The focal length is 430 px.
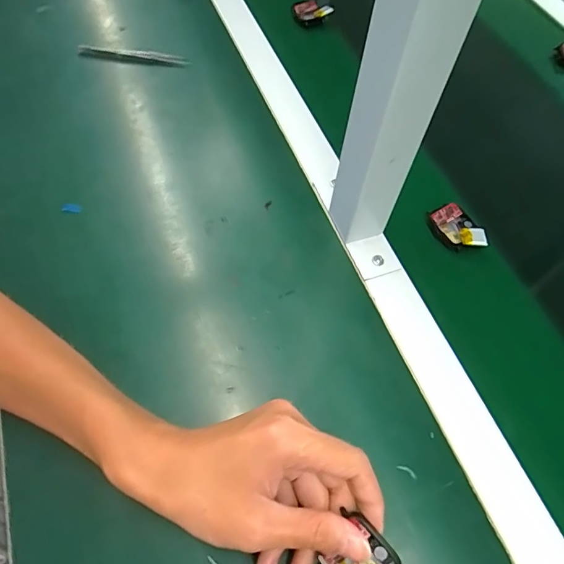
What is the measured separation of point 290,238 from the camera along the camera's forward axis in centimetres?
39.7

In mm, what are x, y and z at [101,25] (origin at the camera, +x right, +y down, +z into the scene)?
(-222, -316, 533)

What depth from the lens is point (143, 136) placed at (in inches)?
17.79

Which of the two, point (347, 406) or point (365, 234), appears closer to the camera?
point (347, 406)

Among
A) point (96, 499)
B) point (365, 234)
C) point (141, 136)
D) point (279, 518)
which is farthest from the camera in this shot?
point (141, 136)

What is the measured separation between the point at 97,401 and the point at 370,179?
242 mm

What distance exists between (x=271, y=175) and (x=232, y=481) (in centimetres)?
29.0

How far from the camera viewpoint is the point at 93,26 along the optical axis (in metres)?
0.529

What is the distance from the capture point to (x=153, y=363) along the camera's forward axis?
1.116ft

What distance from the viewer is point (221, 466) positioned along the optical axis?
0.778ft

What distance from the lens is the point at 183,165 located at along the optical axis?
0.441m

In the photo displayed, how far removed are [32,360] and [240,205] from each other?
220mm

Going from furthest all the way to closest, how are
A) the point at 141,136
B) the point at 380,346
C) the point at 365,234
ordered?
the point at 141,136 > the point at 365,234 > the point at 380,346

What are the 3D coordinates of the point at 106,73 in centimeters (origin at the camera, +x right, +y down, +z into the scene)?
(-20.3, -24.1, 50.0)

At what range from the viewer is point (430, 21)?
226 millimetres

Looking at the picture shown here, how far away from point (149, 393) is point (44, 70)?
0.411 metres

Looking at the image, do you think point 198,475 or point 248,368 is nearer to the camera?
point 198,475

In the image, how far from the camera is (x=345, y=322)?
14.34 inches

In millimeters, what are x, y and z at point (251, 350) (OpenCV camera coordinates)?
(-25, 55, 348)

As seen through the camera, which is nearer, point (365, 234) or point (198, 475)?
point (198, 475)

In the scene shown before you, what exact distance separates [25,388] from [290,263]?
22.1 cm

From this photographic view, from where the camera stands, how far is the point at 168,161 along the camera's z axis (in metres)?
0.438

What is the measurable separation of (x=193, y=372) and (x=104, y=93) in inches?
13.53
